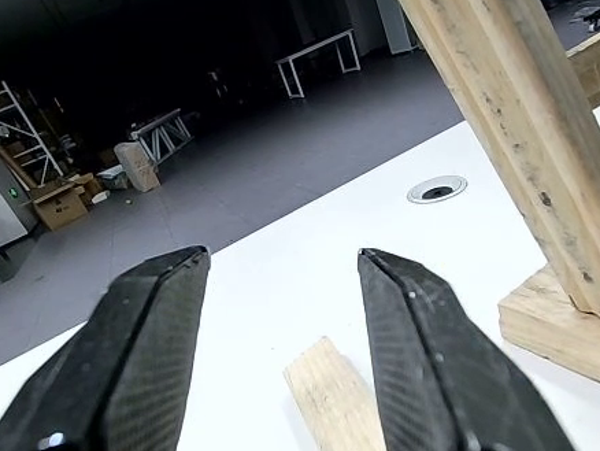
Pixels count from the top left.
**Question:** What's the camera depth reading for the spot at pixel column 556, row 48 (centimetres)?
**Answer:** about 14.0 centimetres

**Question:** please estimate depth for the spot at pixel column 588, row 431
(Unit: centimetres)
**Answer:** about 17.3 centimetres

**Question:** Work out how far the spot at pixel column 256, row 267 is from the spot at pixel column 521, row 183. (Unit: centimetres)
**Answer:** about 28.9 centimetres

